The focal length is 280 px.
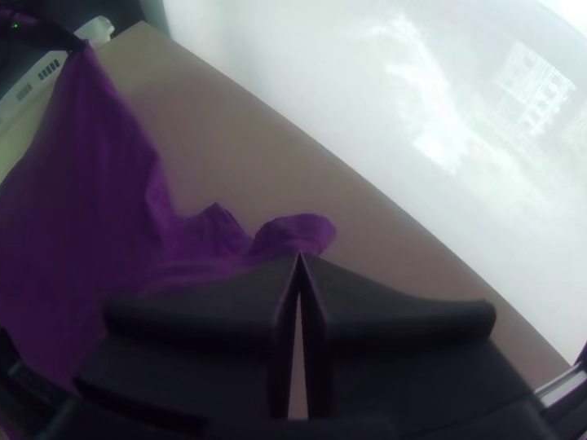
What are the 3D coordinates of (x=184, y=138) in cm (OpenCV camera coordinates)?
(-13.7, -9.9, 32.1)

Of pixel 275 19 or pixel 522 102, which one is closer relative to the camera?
pixel 522 102

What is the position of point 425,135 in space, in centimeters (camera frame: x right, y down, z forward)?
(21.0, -12.9, 39.3)

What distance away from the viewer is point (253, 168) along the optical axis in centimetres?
29.7

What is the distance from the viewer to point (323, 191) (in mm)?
281

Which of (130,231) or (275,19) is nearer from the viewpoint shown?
(130,231)

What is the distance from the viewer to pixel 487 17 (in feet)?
0.667

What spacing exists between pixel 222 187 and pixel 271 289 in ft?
0.794

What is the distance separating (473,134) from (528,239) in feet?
0.663

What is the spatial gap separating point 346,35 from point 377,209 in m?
0.319

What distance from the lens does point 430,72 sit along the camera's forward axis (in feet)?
1.063

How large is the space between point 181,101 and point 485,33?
0.421m

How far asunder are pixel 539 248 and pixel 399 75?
0.368 metres

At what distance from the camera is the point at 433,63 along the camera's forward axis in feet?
1.019

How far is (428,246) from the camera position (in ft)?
0.822

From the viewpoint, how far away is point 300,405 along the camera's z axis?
19.9 centimetres

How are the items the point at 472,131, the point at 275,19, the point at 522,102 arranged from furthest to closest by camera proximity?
the point at 275,19 → the point at 472,131 → the point at 522,102

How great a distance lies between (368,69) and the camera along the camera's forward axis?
402 millimetres

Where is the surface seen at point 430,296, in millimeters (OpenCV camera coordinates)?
(125, 74, 231)

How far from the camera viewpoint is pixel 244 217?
0.903ft

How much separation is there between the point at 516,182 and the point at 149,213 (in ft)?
1.574

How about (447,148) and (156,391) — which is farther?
(447,148)

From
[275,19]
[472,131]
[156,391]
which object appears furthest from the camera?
[275,19]
